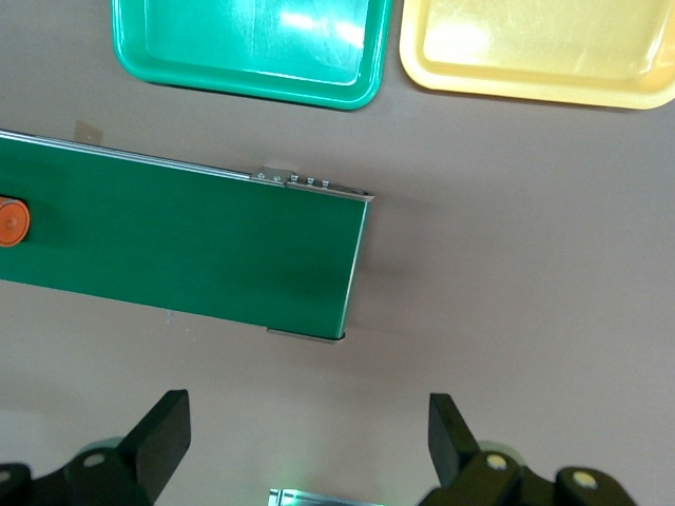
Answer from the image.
From the lens, the spot at x=419, y=106 is about 40.4 centimetres away.
The picture puts the spot at x=617, y=185 at a depth of 42.1 centimetres.
From the viewpoint, the spot at x=423, y=407 is farther than the spot at x=428, y=221 by approximately 8.8 centimetres.
The z-distance from the camera to the spot at x=19, y=160 is 37.3 centimetres.
The camera sees the spot at x=653, y=390 at a depth of 50.7 centimetres.
The camera's distance to the spot at x=257, y=108 comes out to 41.3 centimetres.
